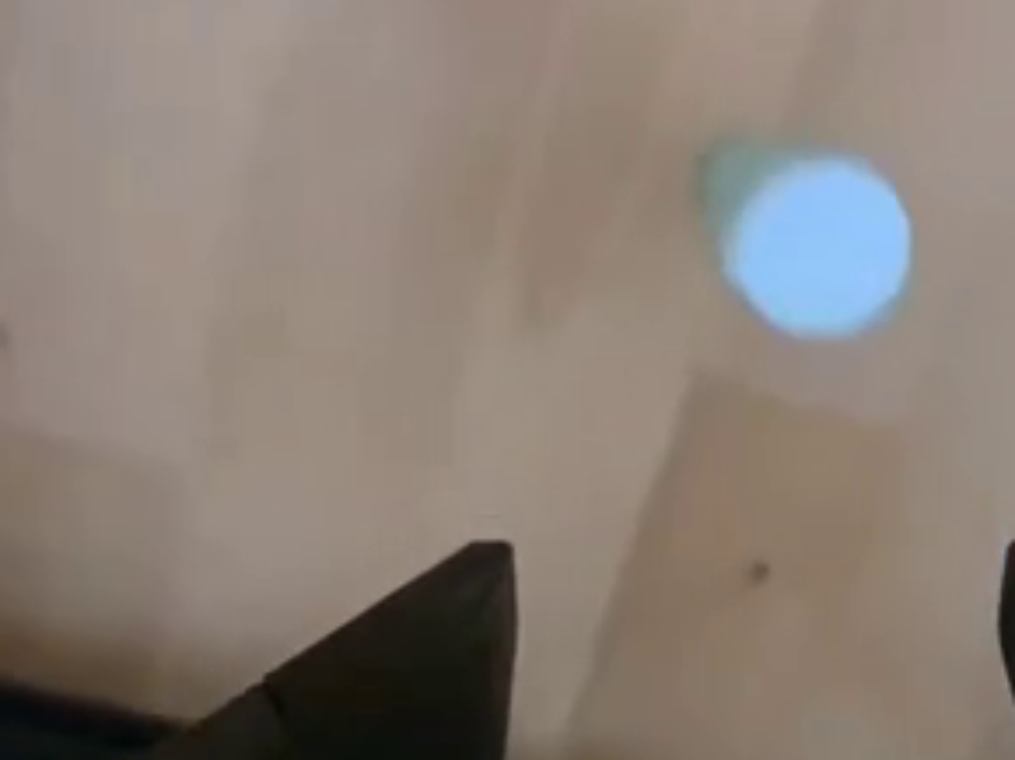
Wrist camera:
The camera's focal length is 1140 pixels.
Would the lone pale green vial make it through a 4 centimeters-wide passage? Return a boolean.
True
